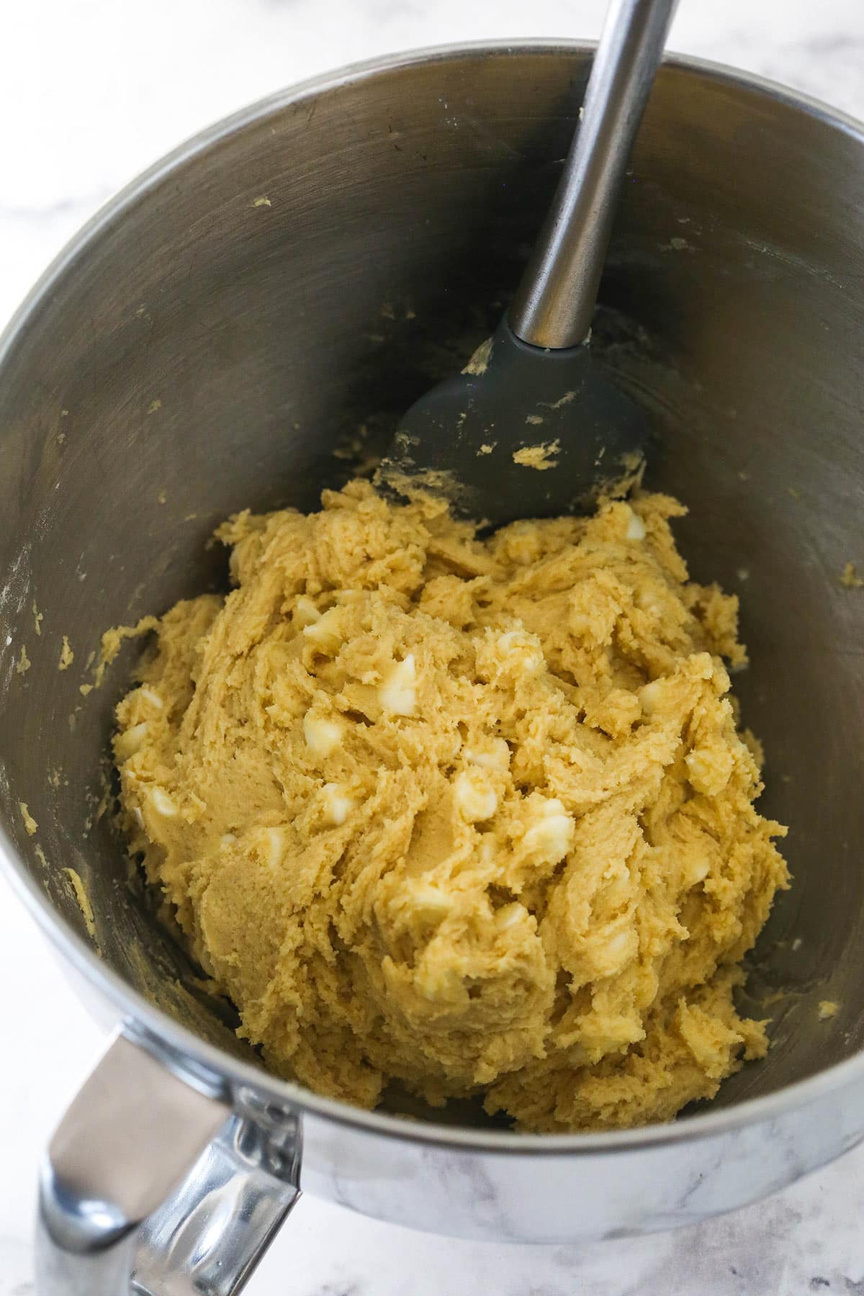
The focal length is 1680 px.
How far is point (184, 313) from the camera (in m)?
0.410
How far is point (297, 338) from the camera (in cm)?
43.6
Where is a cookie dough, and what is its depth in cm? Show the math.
Location: (461, 809)
Edges: (202, 596), (762, 1053)
Size in the image = √((762 − 202)² + (1053 − 596)²) = 723 px
Physical size ≈ 17.5 cm
Distance from the camera = focal length × physical size / size in the image = 1680 × 17.5 / 723 = 40.7 cm
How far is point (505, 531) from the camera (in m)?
0.455
